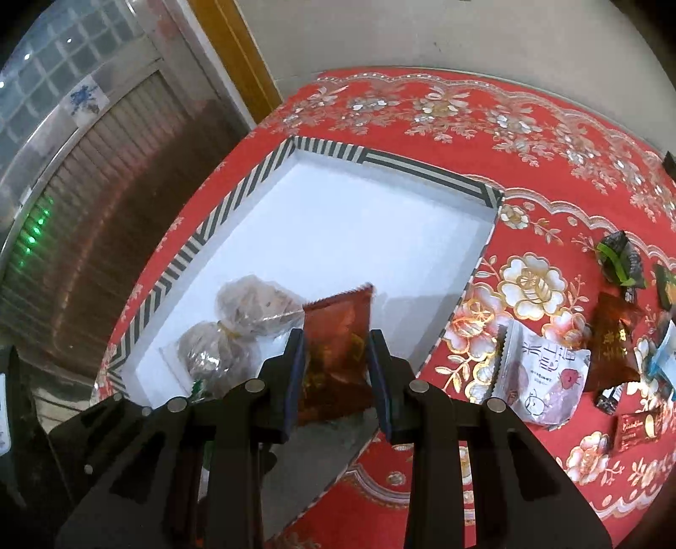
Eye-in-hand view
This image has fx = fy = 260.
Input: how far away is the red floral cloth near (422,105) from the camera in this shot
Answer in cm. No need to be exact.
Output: 29
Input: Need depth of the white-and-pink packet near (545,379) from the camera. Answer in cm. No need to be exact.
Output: 11
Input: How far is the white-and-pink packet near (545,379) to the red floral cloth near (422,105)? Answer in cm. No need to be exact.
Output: 35
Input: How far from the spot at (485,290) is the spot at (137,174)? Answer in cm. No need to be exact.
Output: 59
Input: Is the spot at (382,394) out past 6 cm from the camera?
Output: Yes
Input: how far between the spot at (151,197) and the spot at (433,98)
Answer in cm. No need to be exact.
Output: 55
